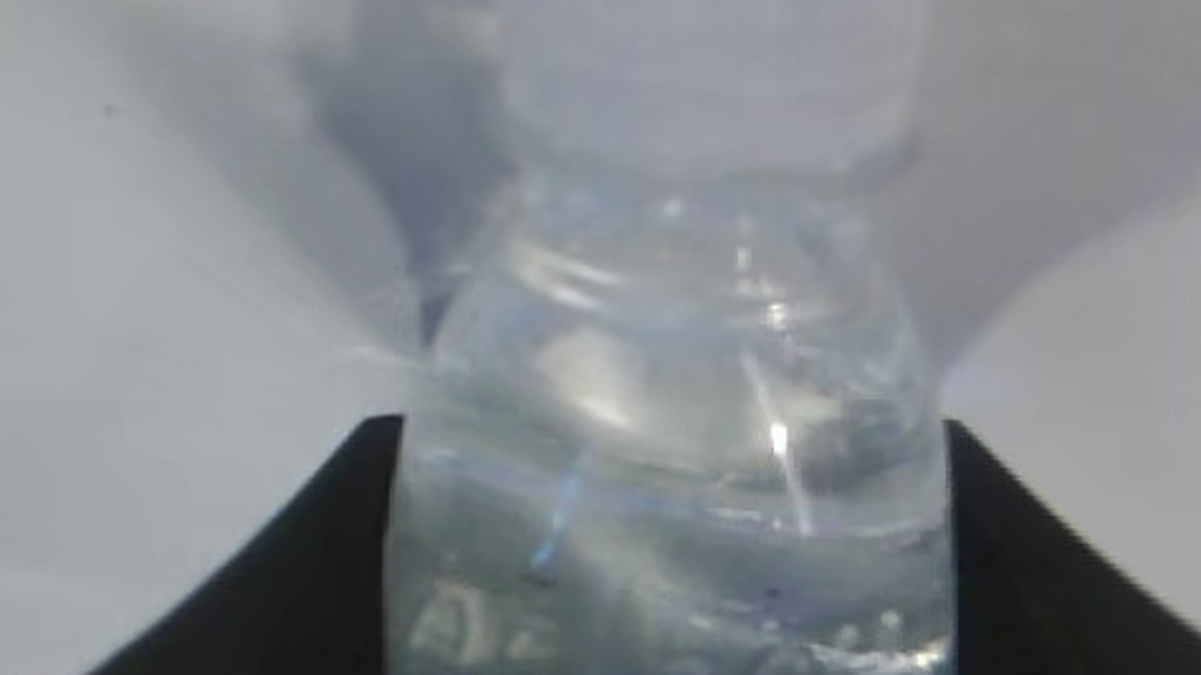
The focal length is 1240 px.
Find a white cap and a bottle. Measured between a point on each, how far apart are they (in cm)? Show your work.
White cap: at (714, 21), depth: about 12.0 cm
Bottle: at (683, 307), depth: about 12.8 cm
Gap in the image plane: about 2.9 cm
Depth gap = 12.8 - 12.0 = 0.8 cm
Distance = sqrt(gap in the image plane^2 + depth gap^2) = sqrt(2.9^2 + 0.8^2) = 3.0 cm
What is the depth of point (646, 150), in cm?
12.5
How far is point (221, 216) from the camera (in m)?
0.137
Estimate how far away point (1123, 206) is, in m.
0.128
